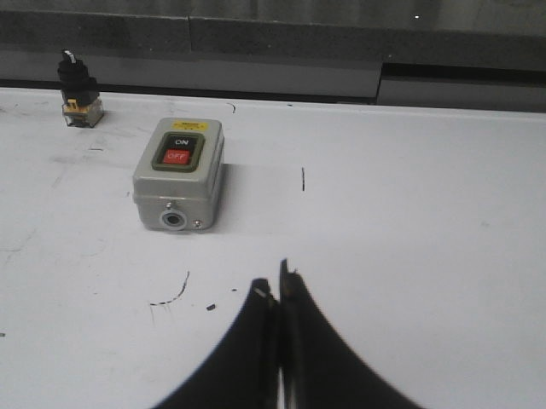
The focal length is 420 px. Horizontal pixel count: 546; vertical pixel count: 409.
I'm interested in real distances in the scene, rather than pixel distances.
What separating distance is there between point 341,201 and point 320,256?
71 millimetres

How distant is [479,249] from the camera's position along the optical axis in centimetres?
32.8

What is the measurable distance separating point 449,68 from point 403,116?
0.251ft

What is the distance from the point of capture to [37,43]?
48.3 cm

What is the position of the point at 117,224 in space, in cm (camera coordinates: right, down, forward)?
(-12.2, 2.4, 33.5)

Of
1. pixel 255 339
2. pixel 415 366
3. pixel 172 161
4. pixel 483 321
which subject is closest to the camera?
pixel 255 339

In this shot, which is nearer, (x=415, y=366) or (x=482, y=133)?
(x=415, y=366)

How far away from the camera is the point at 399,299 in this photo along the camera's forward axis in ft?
0.942

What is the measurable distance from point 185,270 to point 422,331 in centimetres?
16.4

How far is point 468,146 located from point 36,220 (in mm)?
419

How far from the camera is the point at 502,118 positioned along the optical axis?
50.5 centimetres

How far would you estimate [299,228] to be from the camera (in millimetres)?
340

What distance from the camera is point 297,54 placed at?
474 mm

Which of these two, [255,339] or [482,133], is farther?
[482,133]

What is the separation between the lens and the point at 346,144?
1.461 ft

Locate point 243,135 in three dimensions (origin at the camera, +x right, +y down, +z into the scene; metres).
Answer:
(-0.029, -0.063, 0.451)

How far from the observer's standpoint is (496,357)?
25.6cm

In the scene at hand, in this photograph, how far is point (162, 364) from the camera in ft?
0.804

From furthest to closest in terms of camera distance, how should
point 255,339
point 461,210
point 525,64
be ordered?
point 525,64 > point 461,210 > point 255,339

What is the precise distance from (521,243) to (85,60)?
0.487 m

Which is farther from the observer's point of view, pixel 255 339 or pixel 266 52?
pixel 266 52

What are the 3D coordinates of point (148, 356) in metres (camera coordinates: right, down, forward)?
(-0.071, 0.095, 0.248)

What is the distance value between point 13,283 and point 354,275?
0.234 metres
